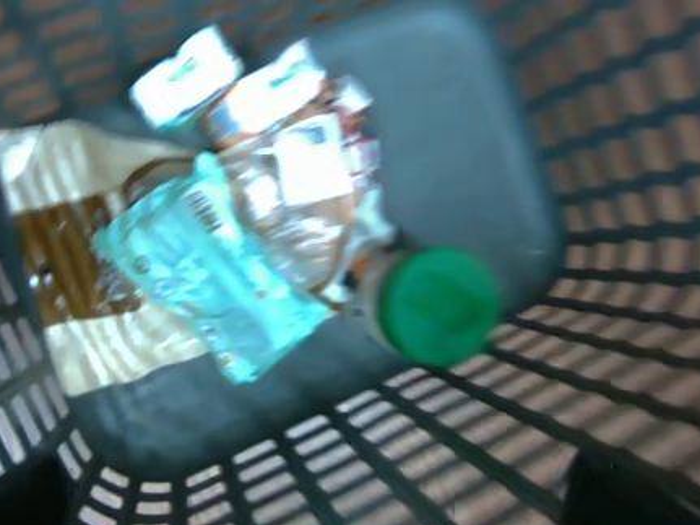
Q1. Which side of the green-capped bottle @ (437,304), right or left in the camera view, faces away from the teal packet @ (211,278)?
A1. right

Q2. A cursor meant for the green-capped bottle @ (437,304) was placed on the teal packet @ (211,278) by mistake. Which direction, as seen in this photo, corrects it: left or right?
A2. right

